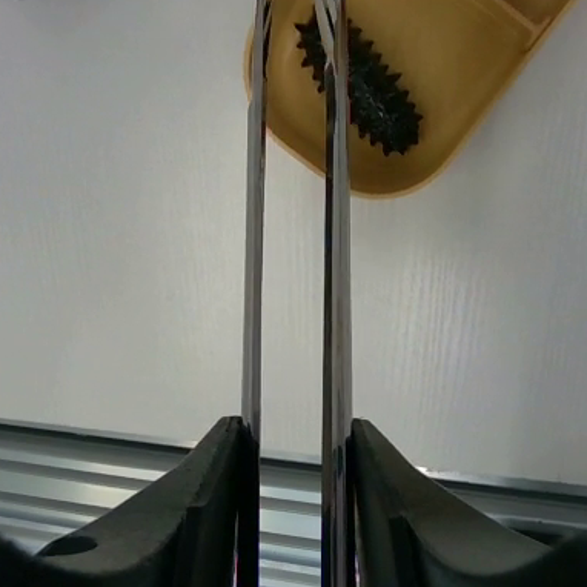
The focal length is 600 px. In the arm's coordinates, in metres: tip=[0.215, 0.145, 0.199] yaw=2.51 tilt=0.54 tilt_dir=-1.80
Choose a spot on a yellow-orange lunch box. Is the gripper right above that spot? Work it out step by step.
Yellow-orange lunch box: at (449, 62)
Where the gripper would land: (379, 259)
Offset right in the image ≈ 0.029 m
Offset up in the image ≈ 0.096 m
Image right, in the arm's axes = (cos(yaw), sin(yaw)) = (cos(2.51), sin(2.51)) = (-0.807, 0.590)
Image up, in the arm's axes = (-sin(yaw), cos(yaw)) = (-0.590, -0.807)
Move = offset right · image right + offset up · image up = 0.029 · (-0.807, 0.590) + 0.096 · (-0.590, -0.807) = (-0.080, -0.060) m
Target = tip + move = (0.215, 0.145) + (-0.080, -0.060) = (0.135, 0.085) m
Length of the move = √((-0.080)² + (-0.060)²) = 0.100 m
Lined up (within 0.02 m)? 0.100 ≥ 0.02, so no
